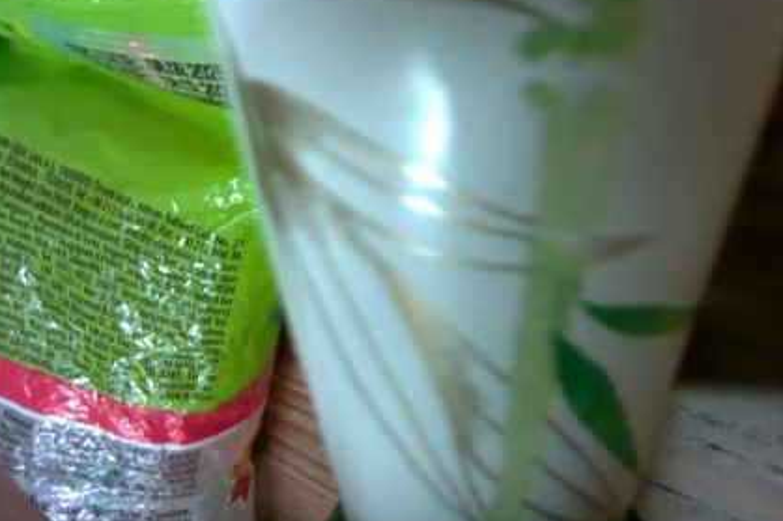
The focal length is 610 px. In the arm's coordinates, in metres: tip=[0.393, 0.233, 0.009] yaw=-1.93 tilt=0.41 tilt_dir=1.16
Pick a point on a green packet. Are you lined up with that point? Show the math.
Green packet: at (90, 327)
Going straight down, the gripper lands at: (520, 373)
Offset right in the picture ≈ -0.068 m
Offset up in the picture ≈ 0.010 m
Picture right, in the arm's axes = (cos(yaw), sin(yaw)) = (cos(-1.93), sin(-1.93)) = (-0.352, -0.936)
Picture up, in the arm's axes = (-sin(yaw), cos(yaw)) = (0.936, -0.352)
Move = offset right × picture right + offset up × picture up = -0.068 × (-0.352, -0.936) + 0.010 × (0.936, -0.352) = (0.033, 0.060) m
New position = tip + move = (0.393, 0.233) + (0.033, 0.060) = (0.426, 0.293) m
Length of the move = √(0.033² + 0.060²) = 0.068 m
Lined up (within 0.02 m)? 0.068 ≥ 0.02, so no
